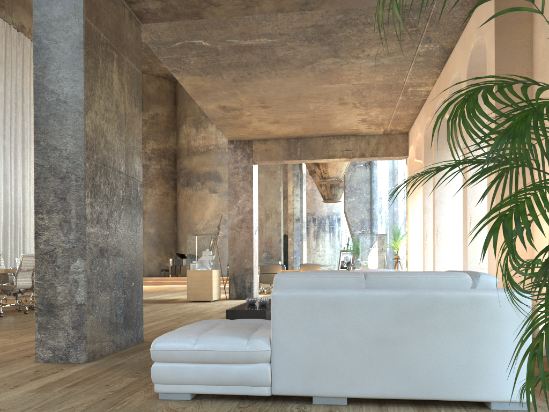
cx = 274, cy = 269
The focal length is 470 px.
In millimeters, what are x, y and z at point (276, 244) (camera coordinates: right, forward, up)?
(73, 18301, 986)

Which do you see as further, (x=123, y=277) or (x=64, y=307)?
(x=123, y=277)

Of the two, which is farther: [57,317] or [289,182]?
[289,182]

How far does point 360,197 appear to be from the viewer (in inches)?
685

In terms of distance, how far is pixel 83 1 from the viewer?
12.3ft

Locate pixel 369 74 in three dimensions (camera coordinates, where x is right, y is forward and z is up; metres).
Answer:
(1.52, 7.56, 3.13)

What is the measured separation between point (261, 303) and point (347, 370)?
2293mm

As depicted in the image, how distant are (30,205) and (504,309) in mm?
16945

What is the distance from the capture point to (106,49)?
409cm

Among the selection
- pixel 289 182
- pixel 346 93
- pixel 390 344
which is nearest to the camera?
pixel 390 344

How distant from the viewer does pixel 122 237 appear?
4.38 m

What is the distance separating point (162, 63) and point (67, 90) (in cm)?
2342

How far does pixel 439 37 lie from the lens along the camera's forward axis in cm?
637

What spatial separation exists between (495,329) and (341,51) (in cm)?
553

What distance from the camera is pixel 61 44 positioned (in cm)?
376

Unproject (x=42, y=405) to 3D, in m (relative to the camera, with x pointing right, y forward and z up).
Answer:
(-1.27, 2.58, -0.74)

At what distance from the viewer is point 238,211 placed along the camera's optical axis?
11.4 meters

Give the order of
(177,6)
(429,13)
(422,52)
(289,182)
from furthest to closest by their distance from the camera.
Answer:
1. (289,182)
2. (422,52)
3. (429,13)
4. (177,6)

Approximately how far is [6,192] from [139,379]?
14.4 m

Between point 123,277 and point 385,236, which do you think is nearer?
point 123,277

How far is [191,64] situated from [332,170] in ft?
29.0

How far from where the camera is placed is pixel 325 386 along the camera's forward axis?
8.35 ft

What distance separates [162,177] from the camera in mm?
26581
